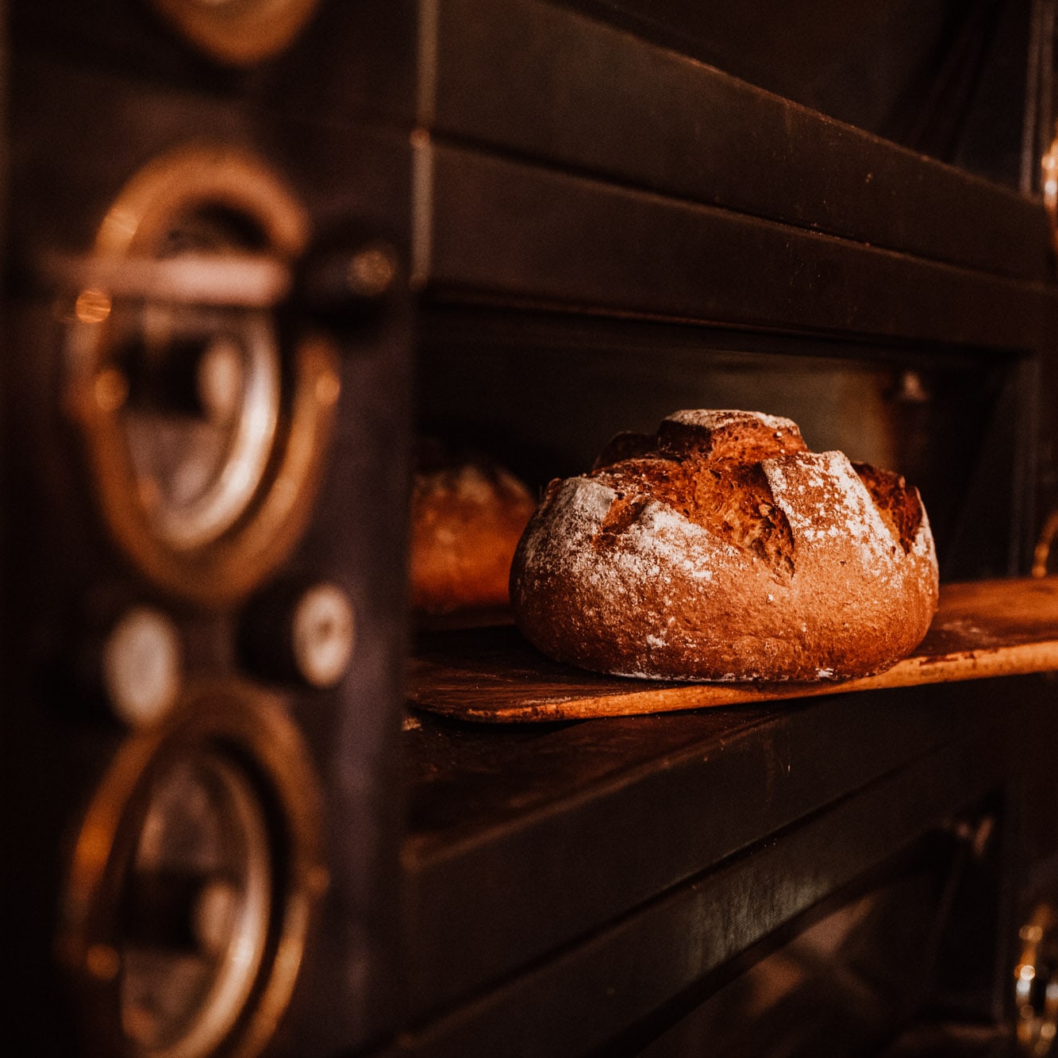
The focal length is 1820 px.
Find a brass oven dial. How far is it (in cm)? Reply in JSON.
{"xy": [200, 372], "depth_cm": 60.2}
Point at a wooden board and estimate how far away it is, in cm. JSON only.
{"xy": [948, 653], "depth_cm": 98.4}
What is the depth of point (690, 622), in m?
0.932
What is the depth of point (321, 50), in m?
0.647
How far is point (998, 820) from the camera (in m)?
1.250
